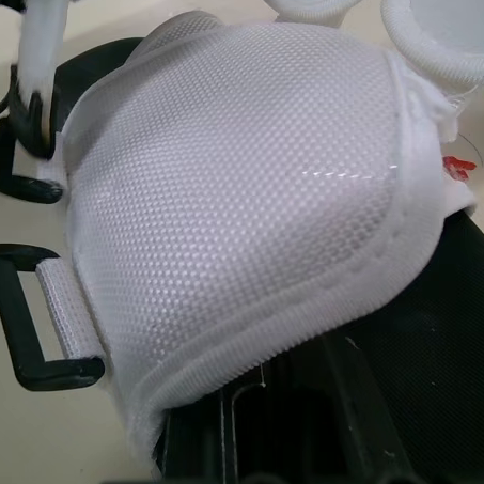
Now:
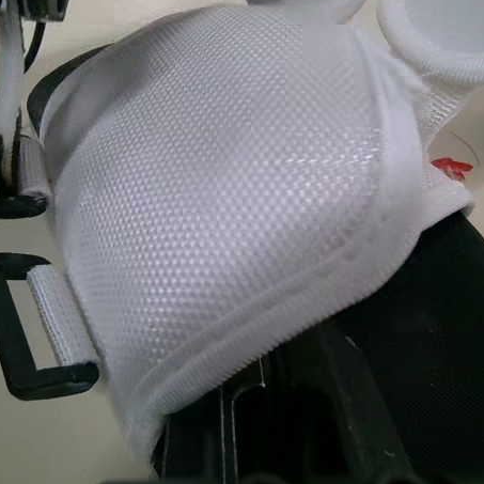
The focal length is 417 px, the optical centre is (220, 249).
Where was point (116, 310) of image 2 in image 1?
[121, 306]
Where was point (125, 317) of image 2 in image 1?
[130, 314]
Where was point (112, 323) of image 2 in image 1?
[117, 319]
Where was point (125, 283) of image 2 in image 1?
[130, 280]
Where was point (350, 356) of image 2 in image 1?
on the gripper
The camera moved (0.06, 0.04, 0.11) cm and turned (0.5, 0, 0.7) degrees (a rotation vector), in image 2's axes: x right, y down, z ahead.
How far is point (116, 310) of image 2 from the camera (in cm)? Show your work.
Same point in image 1: (121, 306)
Lens distortion: small
With the camera's turn undone = (121, 306) rotated by (-0.5, 0, -0.7) degrees = (122, 311)
Disparity in x = 122 - 116 = 6 px, too small to triangulate
Depth ≈ 6.7 cm
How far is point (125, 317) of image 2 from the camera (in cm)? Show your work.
Same point in image 1: (130, 314)
Lens distortion: small
With the camera's turn undone = (130, 314) rotated by (-0.5, 0, -0.7) degrees = (131, 319)
Disparity in x = 131 - 125 = 6 px, too small to triangulate
Depth ≈ 6.4 cm
